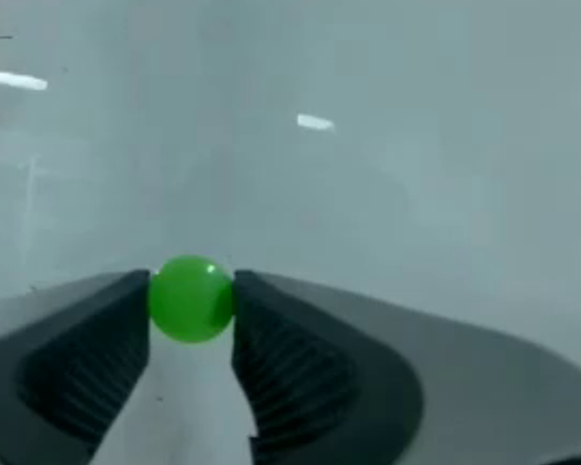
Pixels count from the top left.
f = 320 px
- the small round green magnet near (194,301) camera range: 11 centimetres
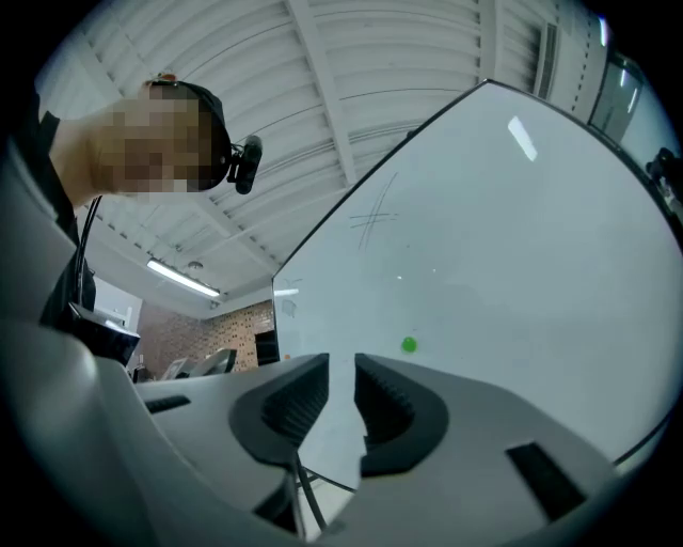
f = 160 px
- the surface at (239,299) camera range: 306 centimetres
